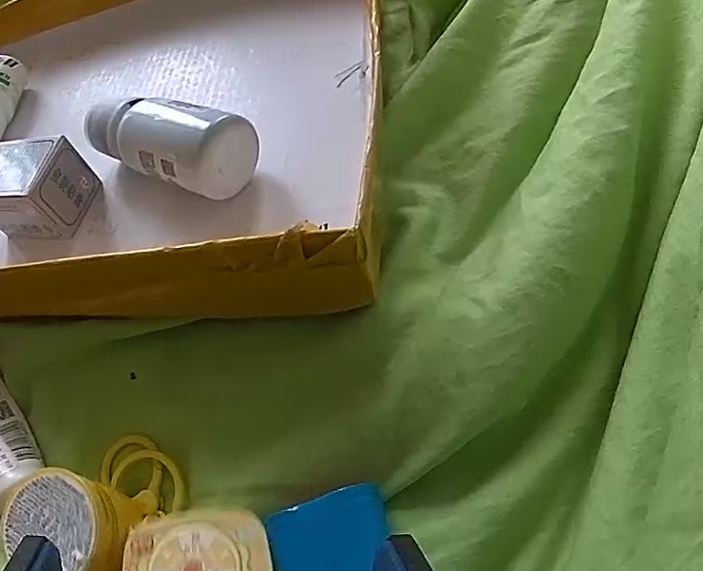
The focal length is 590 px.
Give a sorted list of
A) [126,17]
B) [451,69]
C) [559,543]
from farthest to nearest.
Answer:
[126,17] → [451,69] → [559,543]

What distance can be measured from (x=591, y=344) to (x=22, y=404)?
0.682ft

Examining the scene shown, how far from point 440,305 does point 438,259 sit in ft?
0.116

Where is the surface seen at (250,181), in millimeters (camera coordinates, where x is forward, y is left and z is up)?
(227, 38, 41)

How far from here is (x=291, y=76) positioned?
256 mm

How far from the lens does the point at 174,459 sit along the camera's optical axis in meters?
0.181

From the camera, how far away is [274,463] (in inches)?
6.70

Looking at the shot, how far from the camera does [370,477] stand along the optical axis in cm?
16.3

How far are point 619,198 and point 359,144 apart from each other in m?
0.101

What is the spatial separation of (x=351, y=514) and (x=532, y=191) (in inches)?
4.63

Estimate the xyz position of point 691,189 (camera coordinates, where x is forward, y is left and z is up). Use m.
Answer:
(0.164, -0.110, 0.035)

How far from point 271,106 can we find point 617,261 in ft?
0.506

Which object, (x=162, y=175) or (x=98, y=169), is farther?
(x=98, y=169)

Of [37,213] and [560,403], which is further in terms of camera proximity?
[37,213]

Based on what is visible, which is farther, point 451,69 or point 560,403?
point 451,69

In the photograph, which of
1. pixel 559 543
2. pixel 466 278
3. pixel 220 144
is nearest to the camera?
pixel 559 543

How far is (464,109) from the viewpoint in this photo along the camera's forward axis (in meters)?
0.241

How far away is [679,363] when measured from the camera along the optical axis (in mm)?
150

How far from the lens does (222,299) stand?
0.184 meters

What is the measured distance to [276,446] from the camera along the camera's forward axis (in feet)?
0.568

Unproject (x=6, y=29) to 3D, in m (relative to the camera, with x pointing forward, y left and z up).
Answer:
(0.325, 0.219, 0.190)

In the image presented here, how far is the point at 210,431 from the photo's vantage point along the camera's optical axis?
0.182 meters

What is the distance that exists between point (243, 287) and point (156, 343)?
0.052 metres
